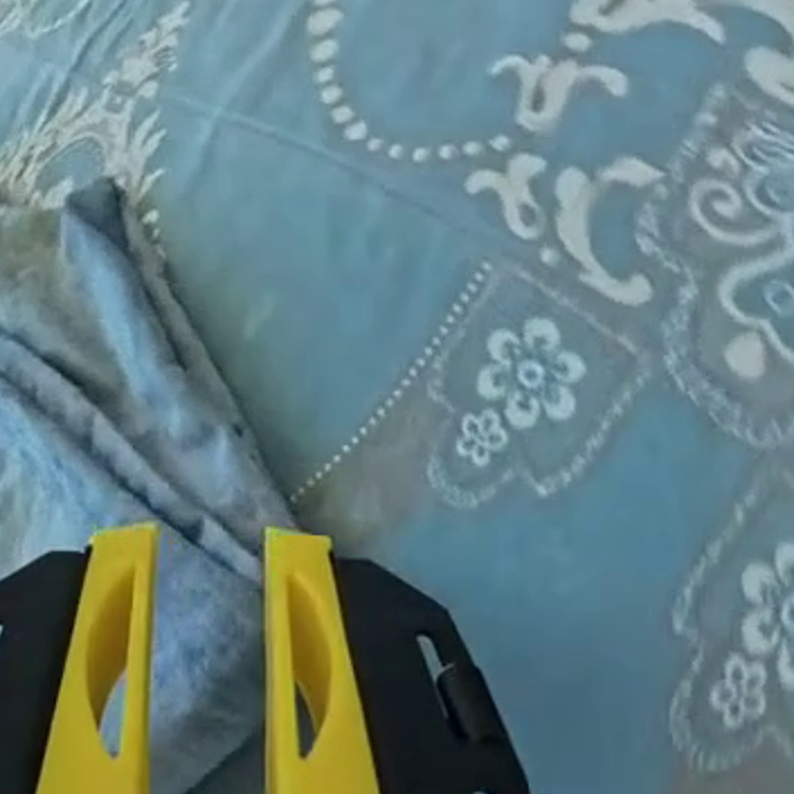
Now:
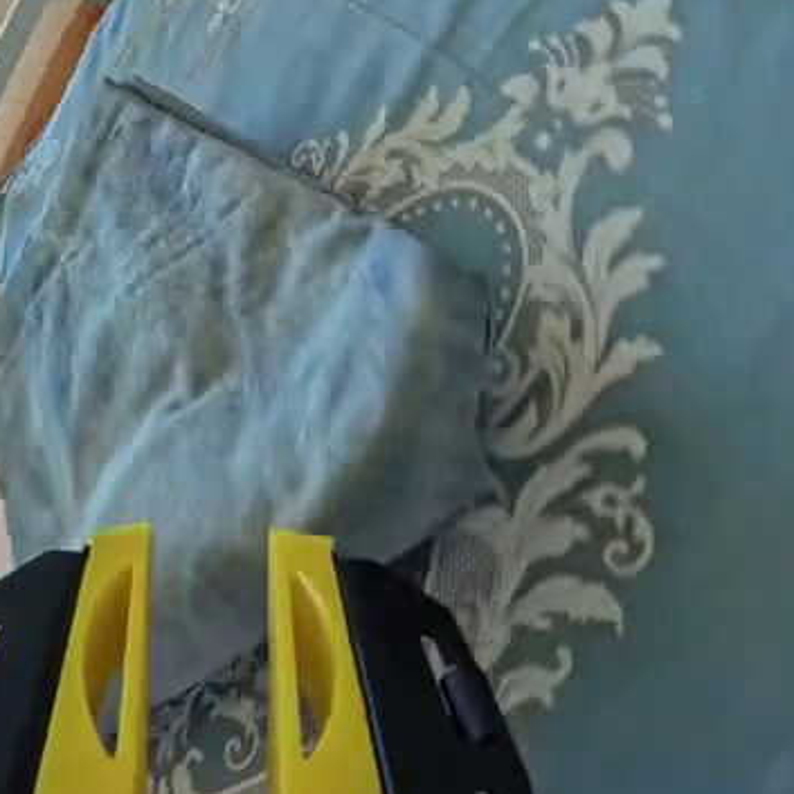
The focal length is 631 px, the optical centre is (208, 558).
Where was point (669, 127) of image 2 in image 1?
[175, 68]
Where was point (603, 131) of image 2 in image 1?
[145, 83]
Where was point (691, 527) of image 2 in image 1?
[180, 239]
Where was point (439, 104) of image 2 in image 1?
[72, 100]
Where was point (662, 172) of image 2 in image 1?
[169, 92]
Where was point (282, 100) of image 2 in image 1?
out of view
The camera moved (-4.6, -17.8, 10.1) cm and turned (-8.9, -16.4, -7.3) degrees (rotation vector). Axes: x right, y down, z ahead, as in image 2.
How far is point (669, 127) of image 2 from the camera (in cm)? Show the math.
Same point in image 1: (175, 68)
Lens distortion: too large to triangulate
Depth by eye ≈ 13.6 cm
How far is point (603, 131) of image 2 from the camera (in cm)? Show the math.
Same point in image 1: (145, 83)
Lens distortion: too large to triangulate
Depth by eye ≈ 15.4 cm
